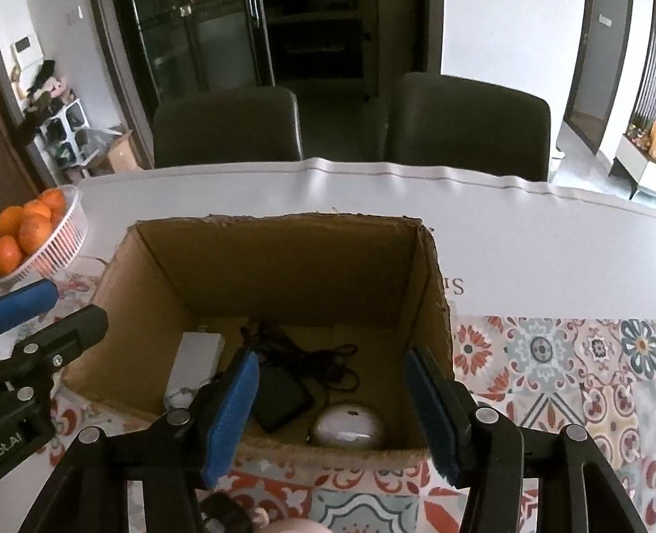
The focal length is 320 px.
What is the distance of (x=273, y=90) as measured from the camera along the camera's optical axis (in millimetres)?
549

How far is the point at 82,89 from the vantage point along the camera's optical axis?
3.978ft

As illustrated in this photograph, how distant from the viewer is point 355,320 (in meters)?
0.305

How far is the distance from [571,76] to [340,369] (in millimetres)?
1487

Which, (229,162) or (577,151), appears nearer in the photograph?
(229,162)

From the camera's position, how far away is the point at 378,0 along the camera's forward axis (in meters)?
1.024

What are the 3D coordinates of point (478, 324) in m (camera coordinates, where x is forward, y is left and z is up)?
(0.322, -0.164, -0.063)

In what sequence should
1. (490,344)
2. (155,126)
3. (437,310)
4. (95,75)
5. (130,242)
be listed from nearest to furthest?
(437,310) < (130,242) < (490,344) < (155,126) < (95,75)

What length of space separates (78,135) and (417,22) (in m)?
1.836

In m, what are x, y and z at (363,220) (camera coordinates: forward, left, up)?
(0.214, -0.024, 0.031)

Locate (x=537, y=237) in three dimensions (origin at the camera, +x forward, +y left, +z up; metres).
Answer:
(0.398, -0.304, 0.042)

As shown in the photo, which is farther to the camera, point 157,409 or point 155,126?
point 155,126

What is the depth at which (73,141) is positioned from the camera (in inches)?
50.77

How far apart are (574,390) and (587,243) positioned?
25.6cm

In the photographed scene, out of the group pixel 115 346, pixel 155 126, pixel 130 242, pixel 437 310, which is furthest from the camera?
pixel 155 126

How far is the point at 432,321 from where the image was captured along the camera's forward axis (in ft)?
0.586

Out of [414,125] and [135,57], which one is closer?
[414,125]

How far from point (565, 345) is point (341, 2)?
2816mm

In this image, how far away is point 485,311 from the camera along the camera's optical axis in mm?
331

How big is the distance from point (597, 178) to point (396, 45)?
1889mm

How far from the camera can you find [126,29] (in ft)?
3.447

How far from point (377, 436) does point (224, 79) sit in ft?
5.261

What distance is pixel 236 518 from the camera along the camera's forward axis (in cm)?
19.3
